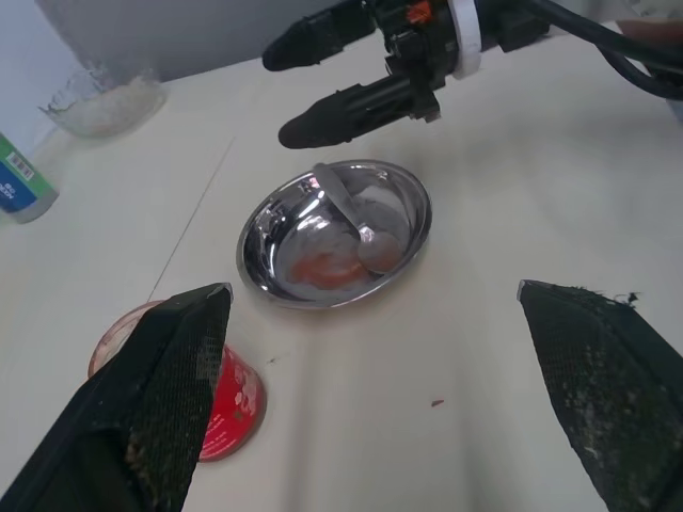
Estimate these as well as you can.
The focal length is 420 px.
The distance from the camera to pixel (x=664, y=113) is 0.305 m.
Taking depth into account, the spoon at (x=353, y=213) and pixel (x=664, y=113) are 0.241 m apart.
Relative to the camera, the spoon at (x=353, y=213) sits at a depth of 0.318 m.
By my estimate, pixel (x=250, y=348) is 0.274 m from the camera.
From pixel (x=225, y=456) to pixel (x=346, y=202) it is 0.192 m.
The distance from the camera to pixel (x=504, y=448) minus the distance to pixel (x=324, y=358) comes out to -0.060 m.
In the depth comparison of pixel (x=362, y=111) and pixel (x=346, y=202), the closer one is pixel (x=362, y=111).
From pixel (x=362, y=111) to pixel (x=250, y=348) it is 0.162 m.
